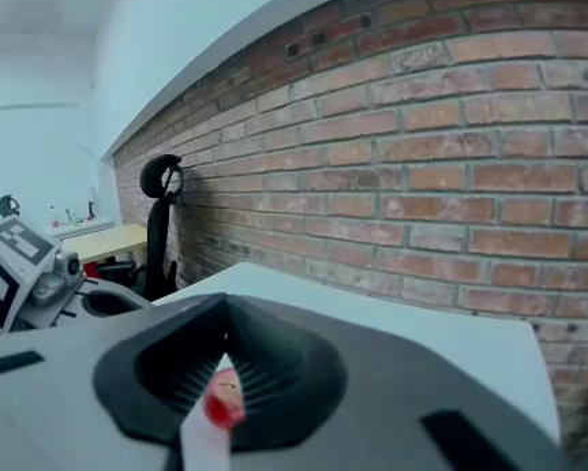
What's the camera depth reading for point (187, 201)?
82.9 cm from the camera.

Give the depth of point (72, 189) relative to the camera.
Estimated at 121.8 cm.

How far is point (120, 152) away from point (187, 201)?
The distance is about 122.8 cm.

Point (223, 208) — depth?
About 70.6 cm from the camera.

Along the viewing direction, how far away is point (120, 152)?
It's about 127.7 cm away.

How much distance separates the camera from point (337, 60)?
Around 37.2 cm.

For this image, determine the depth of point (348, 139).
Depth: 42.9 cm.

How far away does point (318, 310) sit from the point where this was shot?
Roughly 47.3 cm from the viewpoint.

